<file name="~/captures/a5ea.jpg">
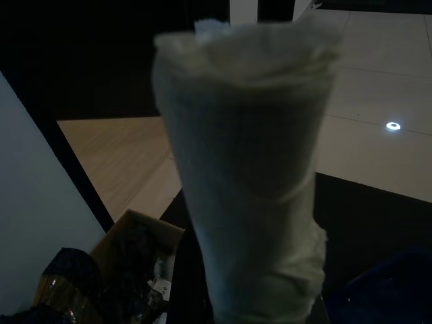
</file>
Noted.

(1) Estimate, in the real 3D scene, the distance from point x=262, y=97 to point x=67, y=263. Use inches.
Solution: 25.3
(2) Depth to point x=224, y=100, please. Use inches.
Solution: 4.7
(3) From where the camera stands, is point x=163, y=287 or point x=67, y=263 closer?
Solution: point x=67, y=263
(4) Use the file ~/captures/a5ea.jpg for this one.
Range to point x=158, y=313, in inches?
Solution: 26.9
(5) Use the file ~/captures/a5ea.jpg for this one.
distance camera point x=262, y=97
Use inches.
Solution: 4.6
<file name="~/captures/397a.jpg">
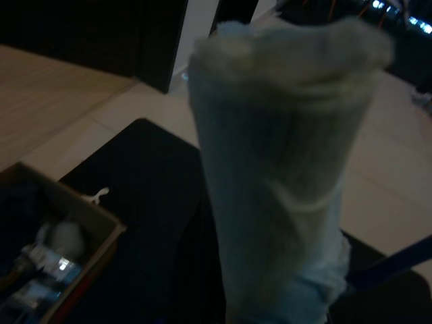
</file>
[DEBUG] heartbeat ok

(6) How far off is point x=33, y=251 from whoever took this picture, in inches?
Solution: 24.5
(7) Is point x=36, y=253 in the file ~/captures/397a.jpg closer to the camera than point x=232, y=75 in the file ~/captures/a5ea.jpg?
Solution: Nope.
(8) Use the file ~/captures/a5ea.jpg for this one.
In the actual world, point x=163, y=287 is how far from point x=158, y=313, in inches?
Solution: 2.4
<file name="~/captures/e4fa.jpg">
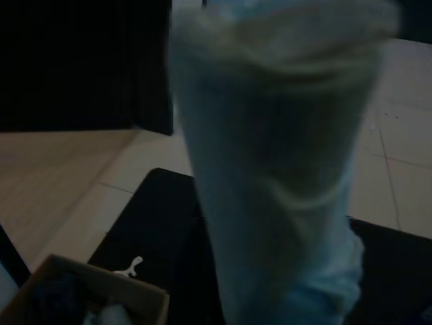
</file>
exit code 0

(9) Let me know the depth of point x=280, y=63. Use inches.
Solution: 3.5
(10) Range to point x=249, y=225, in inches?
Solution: 2.6
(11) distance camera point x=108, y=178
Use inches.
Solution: 48.1
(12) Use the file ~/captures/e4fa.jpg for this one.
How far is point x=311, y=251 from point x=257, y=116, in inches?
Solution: 2.5
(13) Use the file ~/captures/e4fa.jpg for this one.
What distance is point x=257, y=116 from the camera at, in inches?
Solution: 4.7
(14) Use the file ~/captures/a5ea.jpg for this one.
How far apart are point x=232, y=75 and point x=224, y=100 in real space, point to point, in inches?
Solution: 0.4
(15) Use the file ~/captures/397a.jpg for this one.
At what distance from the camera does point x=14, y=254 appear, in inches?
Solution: 22.3
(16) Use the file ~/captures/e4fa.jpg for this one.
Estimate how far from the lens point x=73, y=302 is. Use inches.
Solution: 30.8
